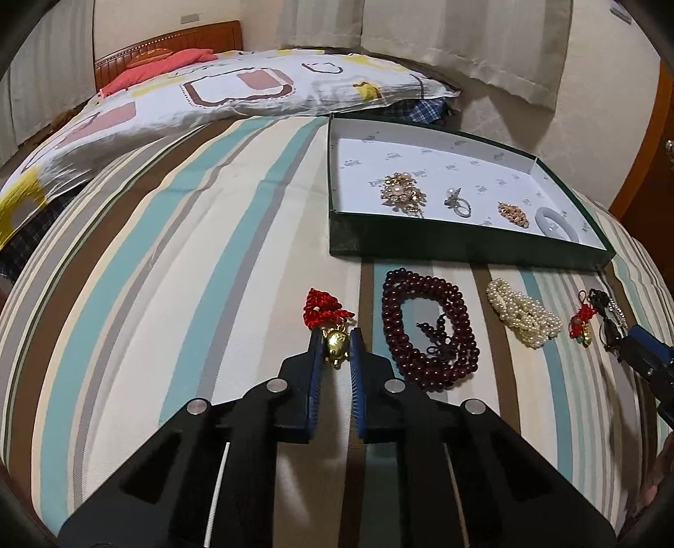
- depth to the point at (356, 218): 14.1 centimetres
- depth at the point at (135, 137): 30.1 centimetres
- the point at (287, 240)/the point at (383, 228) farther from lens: The point at (287, 240)
